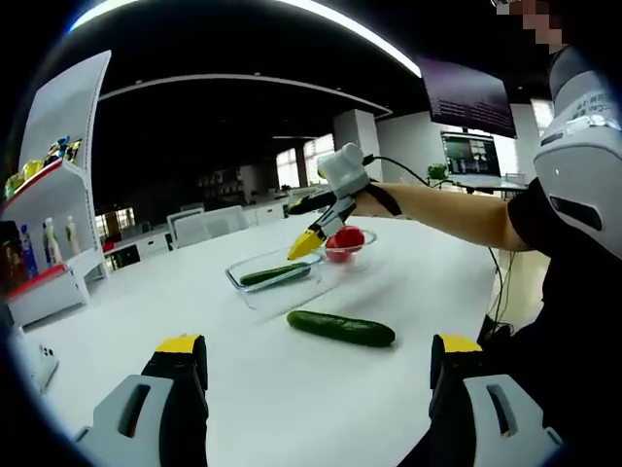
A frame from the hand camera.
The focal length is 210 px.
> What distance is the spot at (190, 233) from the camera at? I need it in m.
The spot at (190, 233) sits 1.034 m from the camera.
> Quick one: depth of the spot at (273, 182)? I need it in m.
In this image, the depth of the spot at (273, 182) is roughly 4.366 m.
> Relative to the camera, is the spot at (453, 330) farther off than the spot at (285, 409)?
yep
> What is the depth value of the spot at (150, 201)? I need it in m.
From the lens, the spot at (150, 201) is about 2.765 m away.
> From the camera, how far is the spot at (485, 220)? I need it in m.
From where the picture was taken, the spot at (485, 220) is about 0.255 m away.
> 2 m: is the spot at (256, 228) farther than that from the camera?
nope
